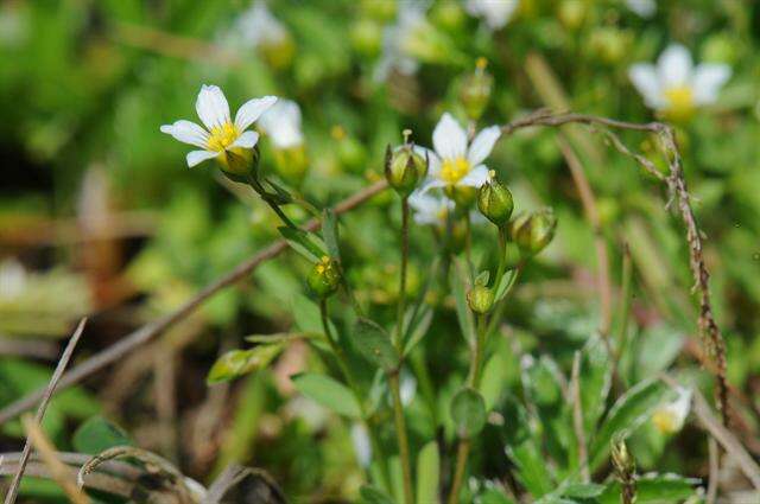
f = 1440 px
Looking through the camera, the green seed capsule at (495, 202) is about 10.3 cm away.
Seen from the camera, the thin green stem at (355, 391) lies at a depth of 11.4 cm.
